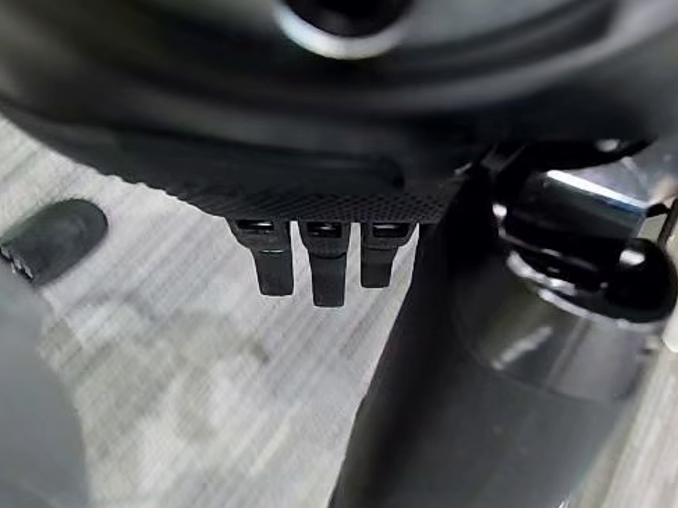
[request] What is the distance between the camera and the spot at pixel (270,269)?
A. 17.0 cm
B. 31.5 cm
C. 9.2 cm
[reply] A
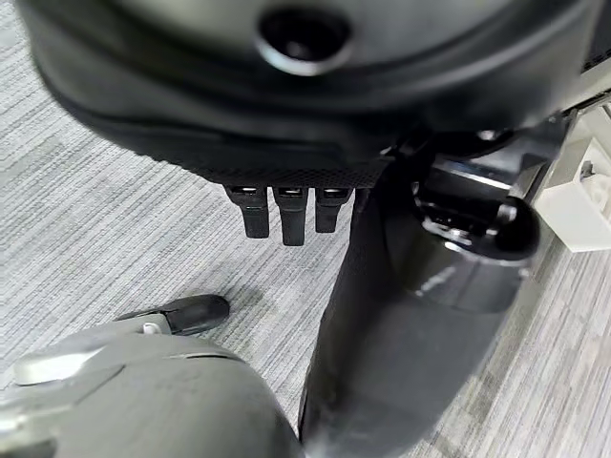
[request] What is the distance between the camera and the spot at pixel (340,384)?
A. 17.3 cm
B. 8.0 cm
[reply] B
